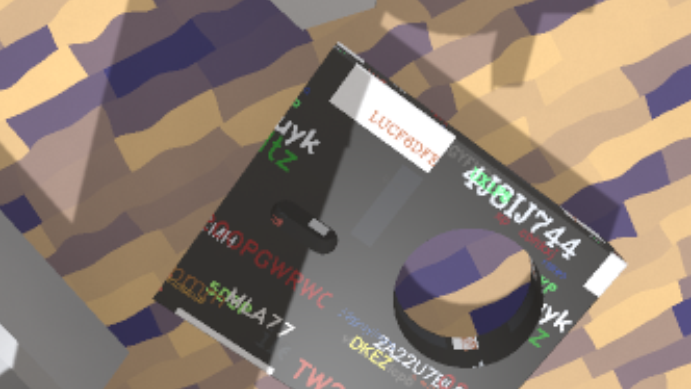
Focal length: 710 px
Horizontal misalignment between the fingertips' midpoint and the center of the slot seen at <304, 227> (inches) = 1
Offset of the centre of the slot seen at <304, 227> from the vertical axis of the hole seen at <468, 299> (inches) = 2
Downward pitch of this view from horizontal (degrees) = 74
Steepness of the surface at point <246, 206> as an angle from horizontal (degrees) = 0
